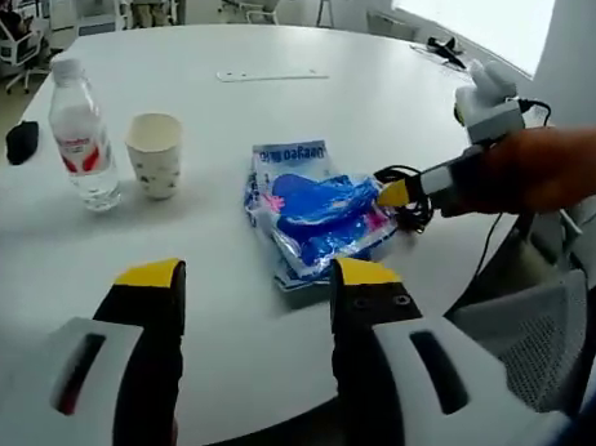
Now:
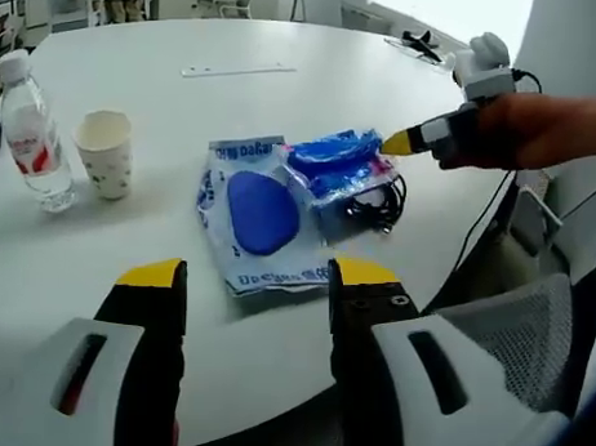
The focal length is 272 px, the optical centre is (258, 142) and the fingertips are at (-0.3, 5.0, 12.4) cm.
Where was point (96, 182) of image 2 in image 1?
[144, 182]
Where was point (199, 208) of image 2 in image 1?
[246, 208]
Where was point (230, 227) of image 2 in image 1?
[277, 227]
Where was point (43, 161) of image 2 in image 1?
[93, 161]
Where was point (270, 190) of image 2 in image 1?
[313, 192]
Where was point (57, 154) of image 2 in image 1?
[107, 154]
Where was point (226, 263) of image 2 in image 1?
[275, 260]
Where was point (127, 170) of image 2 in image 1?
[175, 171]
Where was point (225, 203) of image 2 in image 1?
[271, 204]
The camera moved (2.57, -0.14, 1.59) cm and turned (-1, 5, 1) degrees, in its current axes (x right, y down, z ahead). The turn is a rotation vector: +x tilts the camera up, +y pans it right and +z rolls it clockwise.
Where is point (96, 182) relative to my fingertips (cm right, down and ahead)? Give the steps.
In image 1: (144, 182)
Lens distortion: too large to triangulate
Depth by eye ≈ 25.2 cm
Right of the camera ≈ -17.4 cm
Down from the camera ≈ 4.3 cm
From the fingertips = (right, down, depth) − fingertips = (-17.4, 4.3, 25.2) − (-0.3, 5.0, 12.4) = (-17.1, -0.7, 12.8) cm
Is that point where the fingertips would close? no
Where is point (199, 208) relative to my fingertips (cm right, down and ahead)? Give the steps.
In image 1: (246, 208)
Lens distortion: too large to triangulate
Depth by eye ≈ 28.1 cm
Right of the camera ≈ -6.3 cm
Down from the camera ≈ 7.1 cm
From the fingertips = (right, down, depth) − fingertips = (-6.3, 7.1, 28.1) − (-0.3, 5.0, 12.4) = (-6.0, 2.1, 15.7) cm
Is that point where the fingertips would close? no
